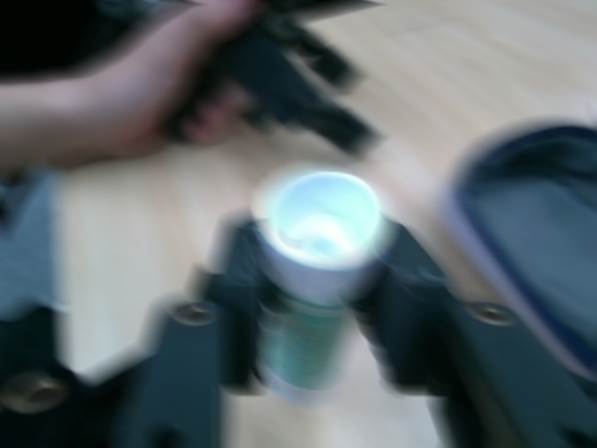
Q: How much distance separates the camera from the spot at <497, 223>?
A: 21 cm from the camera.
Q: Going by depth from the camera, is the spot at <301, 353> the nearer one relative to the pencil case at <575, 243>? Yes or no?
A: yes
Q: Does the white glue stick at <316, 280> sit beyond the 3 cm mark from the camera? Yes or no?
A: yes
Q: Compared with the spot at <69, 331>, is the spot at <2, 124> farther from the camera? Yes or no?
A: yes
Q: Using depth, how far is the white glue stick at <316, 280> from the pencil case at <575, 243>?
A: Estimated: 19 cm.
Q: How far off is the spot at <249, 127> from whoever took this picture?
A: Approximately 31 cm.
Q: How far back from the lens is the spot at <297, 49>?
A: That's 30 cm.
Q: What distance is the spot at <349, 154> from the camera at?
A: The depth is 28 cm.
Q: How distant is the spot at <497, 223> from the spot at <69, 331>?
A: Close to 23 cm.
